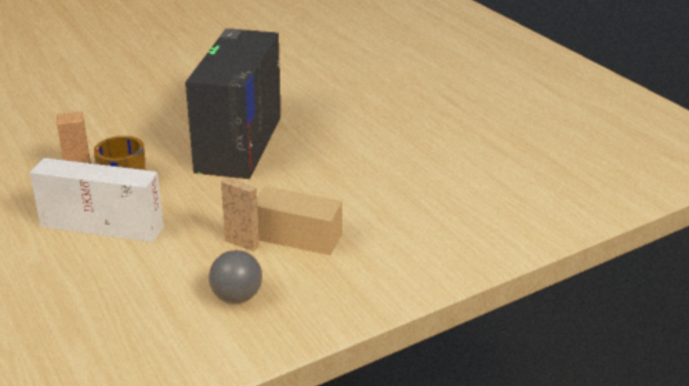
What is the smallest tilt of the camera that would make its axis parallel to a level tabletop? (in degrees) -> 33 degrees
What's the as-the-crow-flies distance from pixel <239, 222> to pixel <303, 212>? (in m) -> 0.056 m
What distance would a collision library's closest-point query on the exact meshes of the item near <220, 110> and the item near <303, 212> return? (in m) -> 0.071 m
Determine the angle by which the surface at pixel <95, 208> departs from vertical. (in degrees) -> 0 degrees
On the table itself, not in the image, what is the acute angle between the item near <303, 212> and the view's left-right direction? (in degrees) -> 18 degrees
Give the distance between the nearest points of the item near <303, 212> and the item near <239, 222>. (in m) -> 0.006 m
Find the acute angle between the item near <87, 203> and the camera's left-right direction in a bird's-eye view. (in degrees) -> 12 degrees
